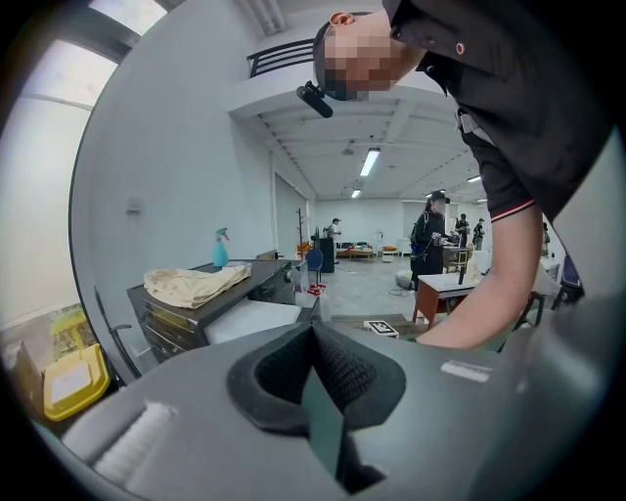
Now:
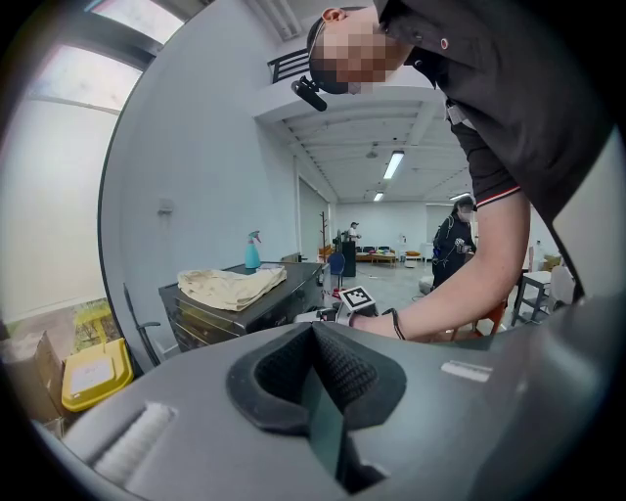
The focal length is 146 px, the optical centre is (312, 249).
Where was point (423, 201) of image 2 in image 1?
[399, 197]
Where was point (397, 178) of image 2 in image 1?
[374, 175]
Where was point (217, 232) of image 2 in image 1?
[187, 231]
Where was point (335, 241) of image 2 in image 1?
[313, 237]
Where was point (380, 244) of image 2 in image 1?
[357, 240]
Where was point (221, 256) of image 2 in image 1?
[191, 255]
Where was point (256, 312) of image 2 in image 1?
[212, 309]
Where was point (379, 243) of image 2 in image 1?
[356, 239]
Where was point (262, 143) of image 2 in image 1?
[236, 138]
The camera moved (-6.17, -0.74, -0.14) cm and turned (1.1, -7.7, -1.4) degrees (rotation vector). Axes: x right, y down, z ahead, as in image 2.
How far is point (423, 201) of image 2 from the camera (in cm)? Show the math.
Same point in image 1: (399, 197)
Lens distortion: too large to triangulate
Estimated depth ≈ 449.4 cm
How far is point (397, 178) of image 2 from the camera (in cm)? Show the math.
Same point in image 1: (374, 175)
Lens distortion: too large to triangulate
Estimated depth ≈ 367.4 cm
